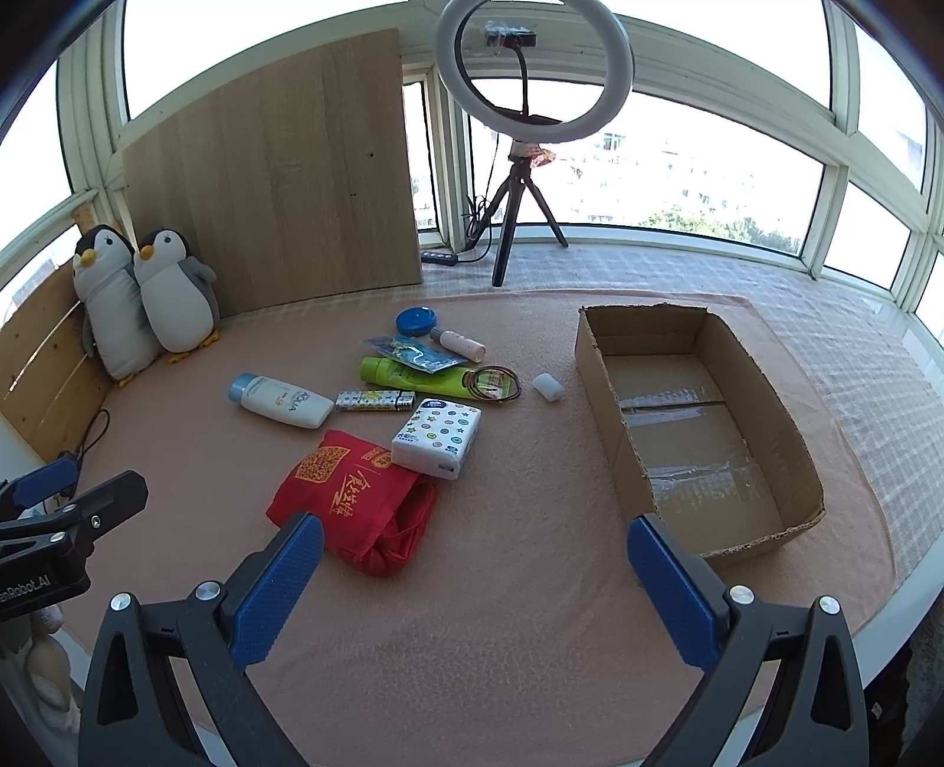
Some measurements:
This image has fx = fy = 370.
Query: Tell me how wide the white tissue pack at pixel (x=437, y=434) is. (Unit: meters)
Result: 0.056 meters
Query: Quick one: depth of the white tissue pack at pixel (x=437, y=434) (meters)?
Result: 0.282 meters
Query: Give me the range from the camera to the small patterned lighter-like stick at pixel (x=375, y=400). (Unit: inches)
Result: 14.0 inches
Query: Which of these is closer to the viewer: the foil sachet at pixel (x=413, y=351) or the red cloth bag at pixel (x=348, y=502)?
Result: the red cloth bag
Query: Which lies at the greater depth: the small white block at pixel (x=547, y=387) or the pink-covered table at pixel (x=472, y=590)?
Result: the small white block
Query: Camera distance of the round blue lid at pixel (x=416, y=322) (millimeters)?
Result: 433 millimeters
